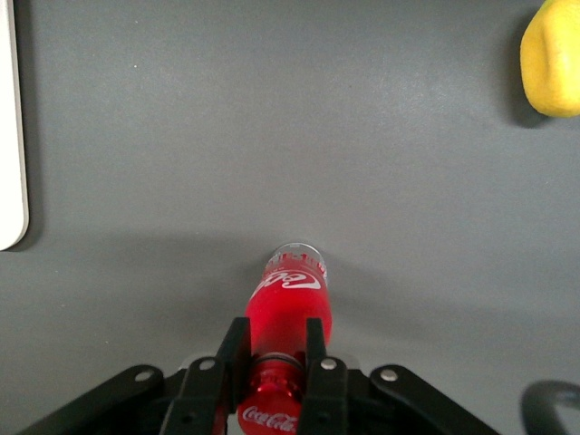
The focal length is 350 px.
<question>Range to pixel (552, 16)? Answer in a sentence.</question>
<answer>Pixel (552, 16) appears at a camera distance of 9.5 inches.</answer>
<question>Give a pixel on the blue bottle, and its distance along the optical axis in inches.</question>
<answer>I don't see the blue bottle anywhere in the frame.</answer>
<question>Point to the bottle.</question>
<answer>(288, 304)</answer>
